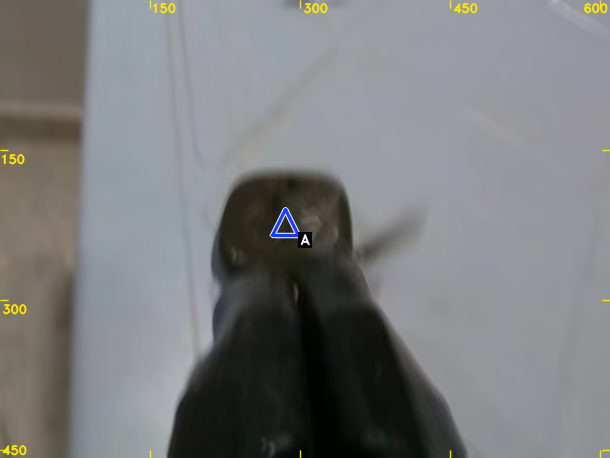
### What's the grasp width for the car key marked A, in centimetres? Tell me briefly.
Just about 3.5 cm.

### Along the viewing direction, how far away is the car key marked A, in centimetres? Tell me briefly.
Somewhere near 12.5 cm.

